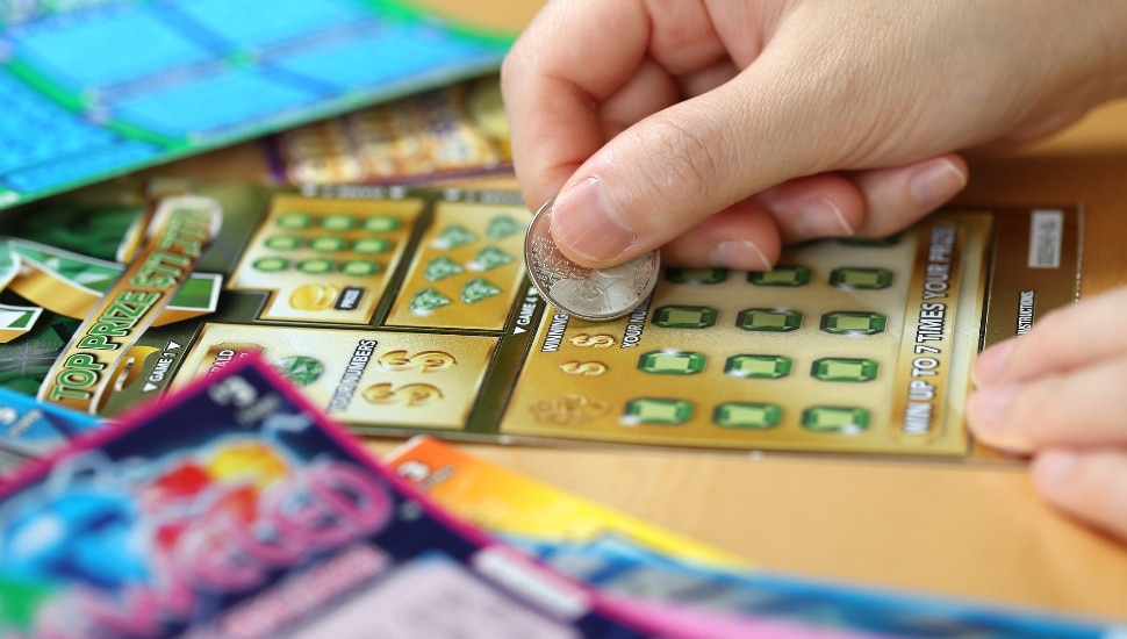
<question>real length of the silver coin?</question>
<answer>~24 mm</answer>
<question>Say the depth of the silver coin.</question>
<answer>~346 mm</answer>
